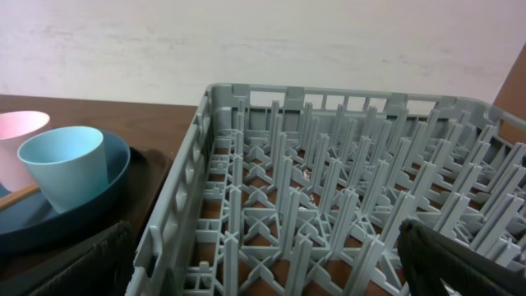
**Question:** how far is the light-blue cup seen at (71, 142) off the gripper centerline, left or right? Roughly is fine. Write numbers in words.
**Answer:** left twenty-two centimetres

**Question:** How far ahead along the tool axis is the light-blue cup seen at (71, 142) from the TCP? Roughly is fine. Write numbers in words.
**Answer:** twenty-one centimetres

